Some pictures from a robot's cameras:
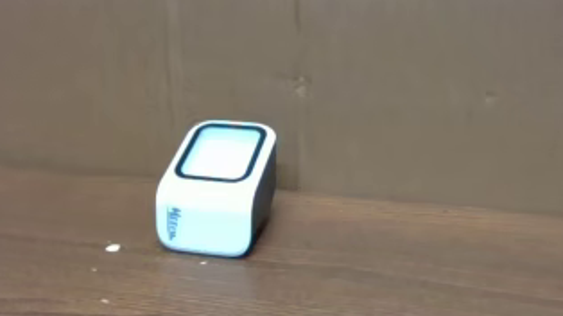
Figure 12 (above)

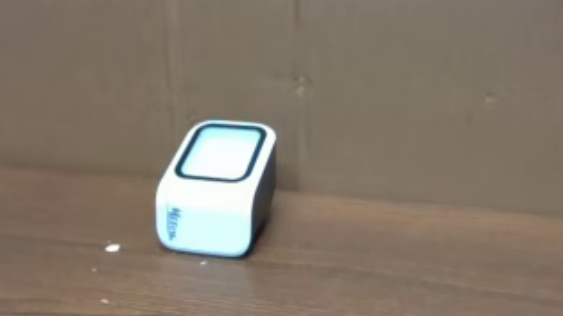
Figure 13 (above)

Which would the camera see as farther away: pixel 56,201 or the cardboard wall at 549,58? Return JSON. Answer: {"estimate": "pixel 56,201"}
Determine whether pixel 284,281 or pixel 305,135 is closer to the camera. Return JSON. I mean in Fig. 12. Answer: {"estimate": "pixel 284,281"}
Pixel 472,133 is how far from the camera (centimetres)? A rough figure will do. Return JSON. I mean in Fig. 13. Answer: {"estimate_cm": 59}
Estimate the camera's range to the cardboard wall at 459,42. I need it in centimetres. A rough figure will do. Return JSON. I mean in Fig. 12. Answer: {"estimate_cm": 57}
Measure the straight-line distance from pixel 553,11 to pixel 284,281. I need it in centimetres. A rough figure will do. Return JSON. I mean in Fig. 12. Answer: {"estimate_cm": 35}
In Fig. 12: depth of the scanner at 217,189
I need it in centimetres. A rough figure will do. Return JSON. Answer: {"estimate_cm": 51}
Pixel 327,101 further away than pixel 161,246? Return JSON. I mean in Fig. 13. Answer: {"estimate": true}
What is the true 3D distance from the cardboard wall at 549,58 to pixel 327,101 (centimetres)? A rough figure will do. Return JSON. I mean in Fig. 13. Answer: {"estimate_cm": 22}
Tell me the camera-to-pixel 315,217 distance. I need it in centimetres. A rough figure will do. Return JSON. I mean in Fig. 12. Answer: {"estimate_cm": 59}
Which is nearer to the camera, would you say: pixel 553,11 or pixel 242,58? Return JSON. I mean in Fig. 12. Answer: {"estimate": "pixel 553,11"}
